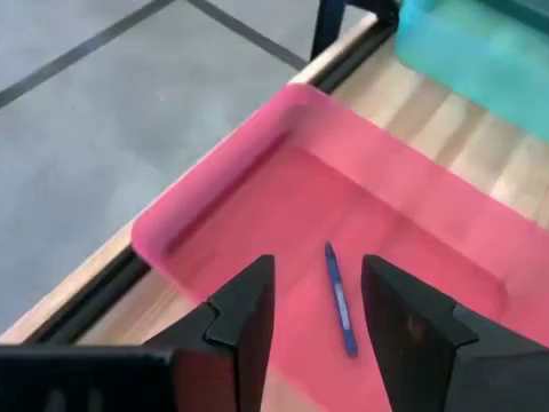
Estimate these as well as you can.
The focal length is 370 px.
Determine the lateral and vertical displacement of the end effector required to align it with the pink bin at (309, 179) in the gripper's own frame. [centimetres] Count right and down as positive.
0.6, 3.4

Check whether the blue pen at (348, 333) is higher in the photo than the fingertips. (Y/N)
N

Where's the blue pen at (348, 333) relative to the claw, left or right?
right

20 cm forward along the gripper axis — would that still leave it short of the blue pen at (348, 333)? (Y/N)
N

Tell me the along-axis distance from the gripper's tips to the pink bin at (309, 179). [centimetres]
23.1

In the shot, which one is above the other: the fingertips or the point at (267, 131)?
the point at (267, 131)

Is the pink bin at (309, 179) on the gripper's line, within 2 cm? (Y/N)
N

